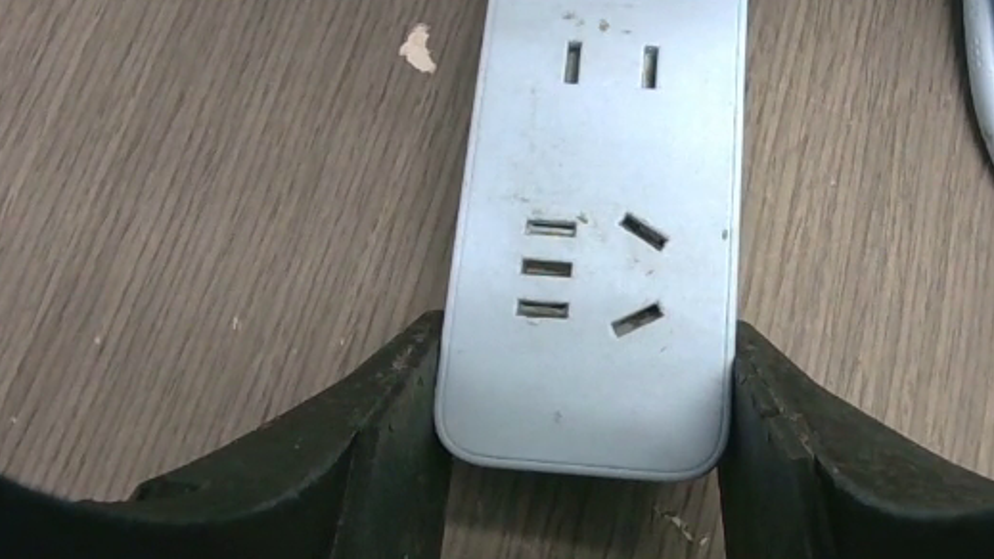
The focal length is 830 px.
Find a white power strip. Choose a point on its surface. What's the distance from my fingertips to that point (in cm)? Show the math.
Where the fingertips would meet: pixel (581, 336), depth ≈ 14.9 cm
White power strip: pixel (592, 284), depth ≈ 12.4 cm
Ahead = object depth − fingertip depth = 12.4 − 14.9 = -2.5 cm
Right of the fingertips ≈ 0.2 cm
Down from the fingertips ≈ -1.1 cm
Distance = √(ahead² + right² + down²) = √((-2.5)² + 0.2² + (-1.1)²) = 2.7 cm
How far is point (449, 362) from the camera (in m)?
0.122
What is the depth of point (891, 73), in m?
0.179
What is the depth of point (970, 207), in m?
0.173
